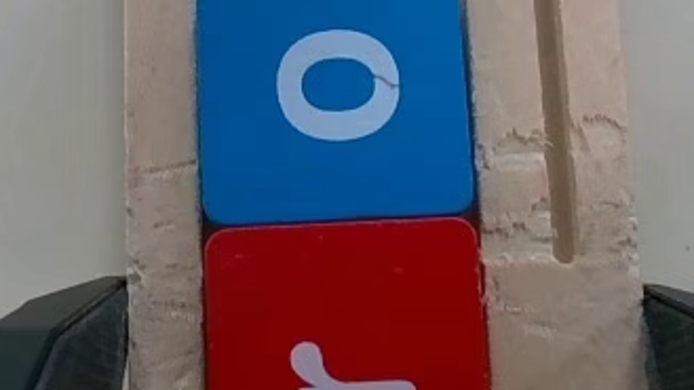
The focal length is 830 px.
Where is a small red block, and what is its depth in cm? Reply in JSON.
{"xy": [349, 374], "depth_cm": 9.6}
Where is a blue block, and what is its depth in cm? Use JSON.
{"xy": [330, 64], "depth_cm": 10.1}
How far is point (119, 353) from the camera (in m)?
0.10
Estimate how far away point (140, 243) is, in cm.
10.2
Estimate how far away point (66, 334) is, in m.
0.08
